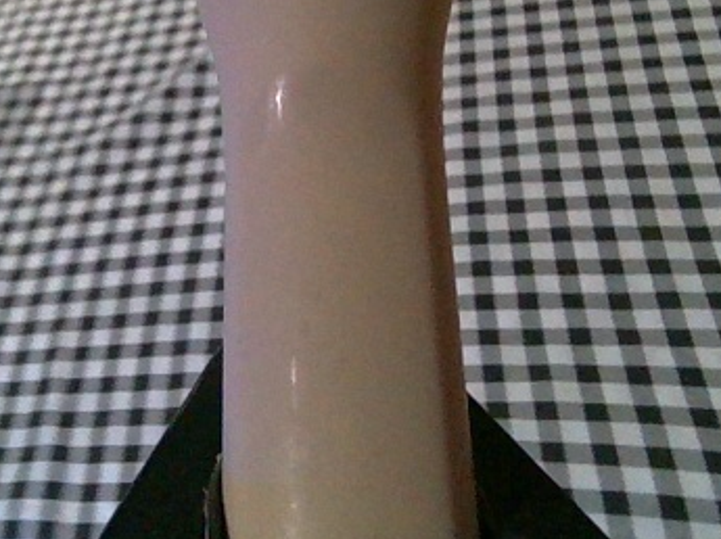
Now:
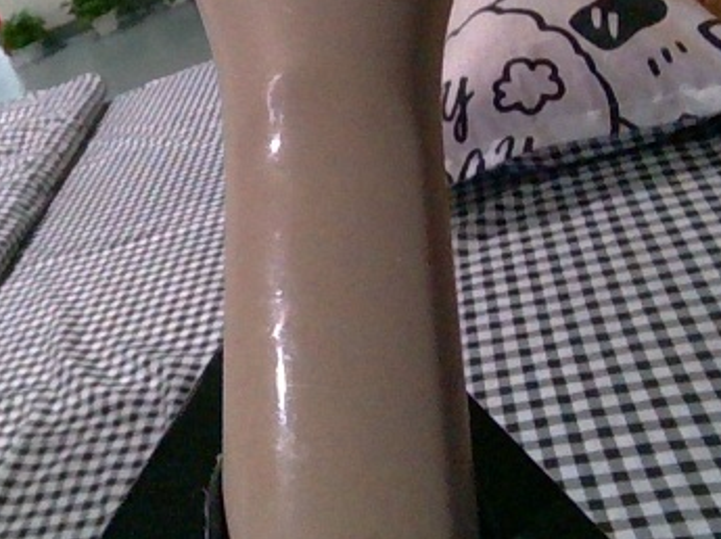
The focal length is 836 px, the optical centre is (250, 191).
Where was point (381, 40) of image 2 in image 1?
moved
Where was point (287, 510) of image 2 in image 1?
moved
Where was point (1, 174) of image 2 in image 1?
out of view
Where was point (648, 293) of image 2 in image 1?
[582, 67]
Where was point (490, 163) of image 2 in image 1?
out of view
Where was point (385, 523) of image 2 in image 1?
moved
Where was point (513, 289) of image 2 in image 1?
hidden
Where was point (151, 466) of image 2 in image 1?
on the gripper
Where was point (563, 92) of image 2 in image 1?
out of view
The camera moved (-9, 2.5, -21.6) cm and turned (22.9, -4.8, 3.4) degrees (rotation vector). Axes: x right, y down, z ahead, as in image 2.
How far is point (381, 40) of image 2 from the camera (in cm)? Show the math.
Match in image 1: it moved, so can't triangulate
Depth ≈ 8.4 cm
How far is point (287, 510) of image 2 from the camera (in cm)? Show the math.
Match in image 1: it moved, so can't triangulate
Depth ≈ 7.0 cm
